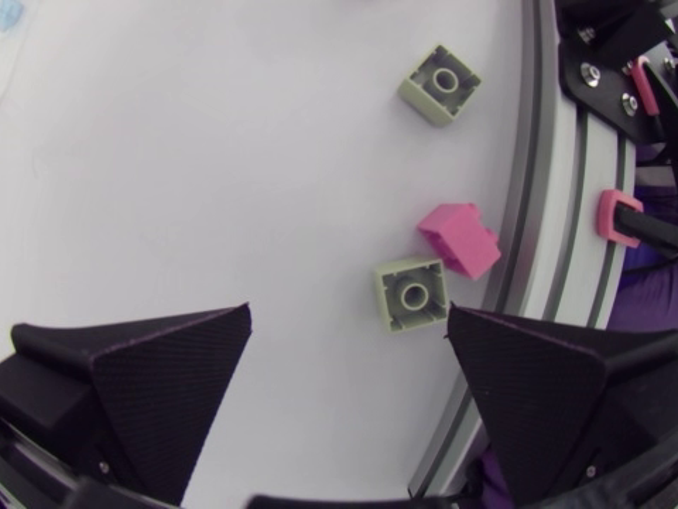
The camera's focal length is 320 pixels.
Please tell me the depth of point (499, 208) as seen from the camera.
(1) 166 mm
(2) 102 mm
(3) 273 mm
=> (1)
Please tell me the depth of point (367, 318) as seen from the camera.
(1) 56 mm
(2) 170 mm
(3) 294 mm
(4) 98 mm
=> (2)
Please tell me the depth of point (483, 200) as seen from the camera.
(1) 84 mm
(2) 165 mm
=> (2)
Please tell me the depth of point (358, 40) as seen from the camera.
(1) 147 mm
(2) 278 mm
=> (1)
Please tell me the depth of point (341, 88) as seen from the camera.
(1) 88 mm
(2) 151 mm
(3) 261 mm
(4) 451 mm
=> (2)
